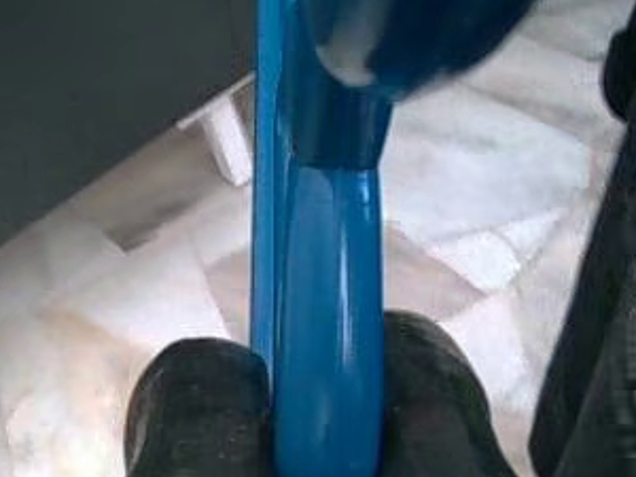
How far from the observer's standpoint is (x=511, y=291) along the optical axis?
103.2 centimetres

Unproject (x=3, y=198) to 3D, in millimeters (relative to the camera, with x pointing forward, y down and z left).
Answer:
(898, -43, 334)

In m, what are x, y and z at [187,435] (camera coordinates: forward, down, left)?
(0.073, 0.017, 0.011)

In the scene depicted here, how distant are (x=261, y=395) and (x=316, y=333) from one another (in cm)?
1.3

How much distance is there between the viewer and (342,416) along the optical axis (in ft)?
0.23

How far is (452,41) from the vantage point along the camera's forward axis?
0.07m

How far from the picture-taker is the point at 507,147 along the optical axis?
46.79 inches

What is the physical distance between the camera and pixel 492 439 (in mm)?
75

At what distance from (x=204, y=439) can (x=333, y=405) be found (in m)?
0.01

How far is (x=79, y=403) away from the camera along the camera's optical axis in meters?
1.04

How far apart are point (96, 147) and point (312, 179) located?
2.971ft

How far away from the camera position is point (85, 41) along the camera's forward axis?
881 millimetres

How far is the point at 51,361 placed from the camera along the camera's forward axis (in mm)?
1095

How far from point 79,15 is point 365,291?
857 mm

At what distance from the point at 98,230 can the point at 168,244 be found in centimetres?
12.2

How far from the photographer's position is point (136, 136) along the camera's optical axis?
974mm

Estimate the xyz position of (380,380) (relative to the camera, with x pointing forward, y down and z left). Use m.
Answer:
(0.073, 0.012, -0.005)
